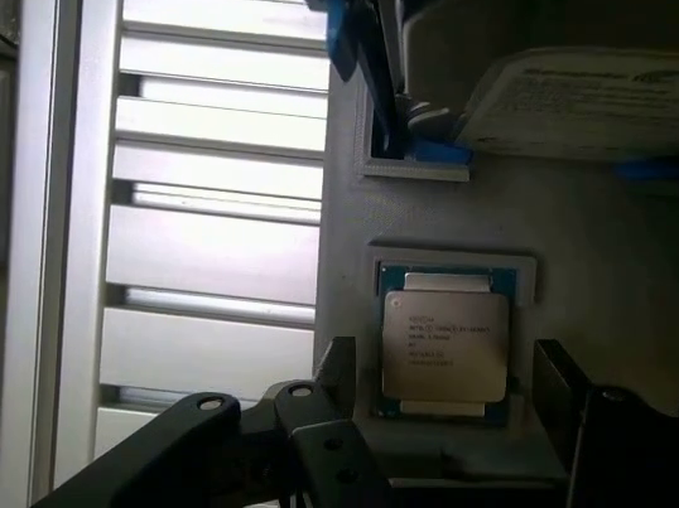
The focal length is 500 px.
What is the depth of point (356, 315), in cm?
17.6
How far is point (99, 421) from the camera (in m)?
0.19
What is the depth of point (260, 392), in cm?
18.8
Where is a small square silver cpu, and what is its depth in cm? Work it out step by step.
Location: (444, 338)
Edge pixels: (383, 347), (507, 347)
Size in the image = 507 - 383 = 124 px
Actual size ~ 4.2 cm
Depth = focal length * actual size / size in the image = 500 * 4.2 / 124 = 16.9 cm
